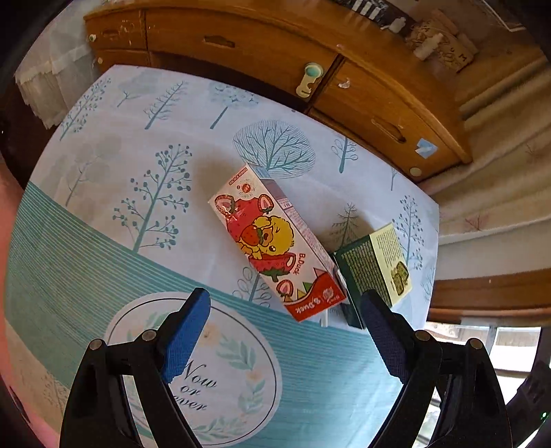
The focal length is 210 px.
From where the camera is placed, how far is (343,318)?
21.1 centimetres

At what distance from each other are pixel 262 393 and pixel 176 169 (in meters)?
0.25

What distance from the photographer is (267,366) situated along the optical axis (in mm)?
183

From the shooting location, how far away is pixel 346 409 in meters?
0.19

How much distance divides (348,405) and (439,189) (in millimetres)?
478

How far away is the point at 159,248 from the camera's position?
17.5cm

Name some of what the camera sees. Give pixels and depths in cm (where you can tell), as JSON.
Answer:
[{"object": "strawberry drink carton", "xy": [273, 241], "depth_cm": 15.8}, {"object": "tree-print tablecloth", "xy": [103, 192]}, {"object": "green snack box", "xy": [375, 267], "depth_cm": 19.5}]

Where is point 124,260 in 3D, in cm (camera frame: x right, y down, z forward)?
(-15.6, 2.3, 16.2)

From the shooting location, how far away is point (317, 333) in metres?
0.20

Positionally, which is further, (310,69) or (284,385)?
(310,69)

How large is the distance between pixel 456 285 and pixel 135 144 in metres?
0.67

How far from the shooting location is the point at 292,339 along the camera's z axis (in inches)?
7.63

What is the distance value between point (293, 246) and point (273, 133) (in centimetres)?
14.6

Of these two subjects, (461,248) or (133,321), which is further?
(461,248)

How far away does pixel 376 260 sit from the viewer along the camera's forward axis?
0.645ft

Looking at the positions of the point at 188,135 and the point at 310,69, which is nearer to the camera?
the point at 188,135

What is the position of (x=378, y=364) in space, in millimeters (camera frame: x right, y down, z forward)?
(121, 163, 215)

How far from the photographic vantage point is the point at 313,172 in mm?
229
